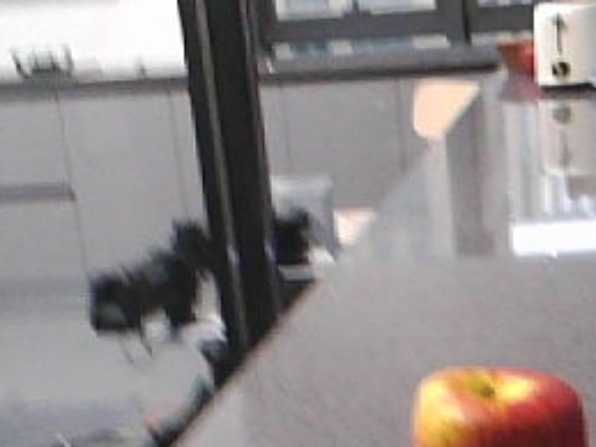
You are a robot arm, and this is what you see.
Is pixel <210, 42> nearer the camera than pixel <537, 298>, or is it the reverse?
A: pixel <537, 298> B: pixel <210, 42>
A
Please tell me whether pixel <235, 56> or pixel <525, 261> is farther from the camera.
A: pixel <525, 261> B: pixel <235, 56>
B
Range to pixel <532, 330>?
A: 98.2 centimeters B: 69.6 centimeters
B
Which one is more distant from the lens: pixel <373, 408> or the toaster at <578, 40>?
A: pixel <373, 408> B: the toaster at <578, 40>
B
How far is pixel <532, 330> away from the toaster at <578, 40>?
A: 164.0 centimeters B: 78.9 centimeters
A
